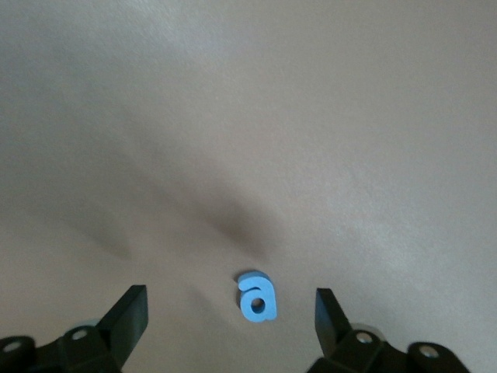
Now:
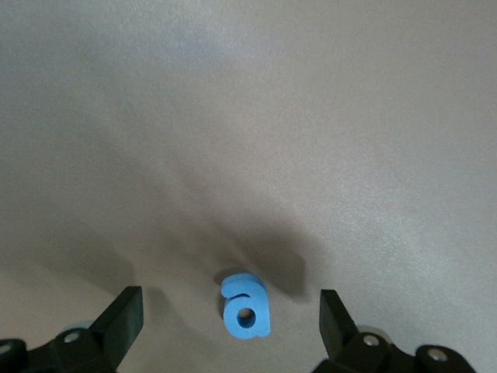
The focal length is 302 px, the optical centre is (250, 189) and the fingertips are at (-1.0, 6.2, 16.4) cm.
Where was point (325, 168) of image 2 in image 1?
[310, 182]
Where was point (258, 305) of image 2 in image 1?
[267, 295]
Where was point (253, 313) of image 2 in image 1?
[263, 302]
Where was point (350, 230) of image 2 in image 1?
[335, 235]
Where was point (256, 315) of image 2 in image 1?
[265, 304]
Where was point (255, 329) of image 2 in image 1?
[265, 314]
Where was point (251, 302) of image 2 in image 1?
[261, 294]
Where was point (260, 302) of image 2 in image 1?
[268, 293]
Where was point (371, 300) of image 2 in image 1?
[354, 288]
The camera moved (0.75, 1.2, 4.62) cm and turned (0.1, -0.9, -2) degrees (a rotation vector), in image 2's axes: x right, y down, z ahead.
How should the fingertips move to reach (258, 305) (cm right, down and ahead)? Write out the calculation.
In image 1: (267, 295)
Lens distortion: small
Corrected for the turn = (267, 295) rotated by (-0.1, 0.9, 2) degrees = (268, 296)
Parallax in x = 268 - 258 = 10 px
Pixels from centre = 268 - 250 = 18 px
Depth = (focal length × move right - pixels from centre × move ahead) / parallax = (302 × 0.75 - 18 × 4.62) / 10 = (226.5 - 83.16) / 10 = 143.34 / 10 = 14.3 cm
Right of the camera = (x - centre x) × depth / focal length = (258 - 250) × 14.3 / 302 = 0.4 cm
Down from the camera = (y - centre y) × depth / focal length = (305 - 189) × 14.3 / 302 = 5.5 cm
From the fingertips = (right, down, depth) - fingertips = (0.4, 5.5, 14.3) - (-1.0, 6.2, 16.4) = (1.4, -0.7, -2.1) cm
Would the fingertips close on that exact spot? yes
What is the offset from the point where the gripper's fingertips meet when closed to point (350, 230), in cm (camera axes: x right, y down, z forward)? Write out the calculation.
In image 1: (335, 235)
Lens distortion: small
Corrected for the turn = (335, 235) rotated by (-0.1, 0.9, 2) degrees = (338, 239)
Parallax in x = 338 - 350 = -12 px
Pixels from centre = 338 - 250 = 88 px
Depth = (focal length × move right - pixels from centre × move ahead) / parallax = (302 × 0.75 - 88 × 4.62) / (-12) = (226.5 - 406.56) / (-12) = -180.06 / (-12) = 15.0 cm
Right of the camera = (x - centre x) × depth / focal length = (350 - 250) × 15.0 / 302 = 5.0 cm
Down from the camera = (y - centre y) × depth / focal length = (230 - 189) × 15.0 / 302 = 2.0 cm
From the fingertips = (right, down, depth) - fingertips = (5.0, 2.0, 15.0) - (-1.0, 6.2, 16.4) = (6.0, -4.2, -1.4) cm
Would the fingertips close on that exact spot? no
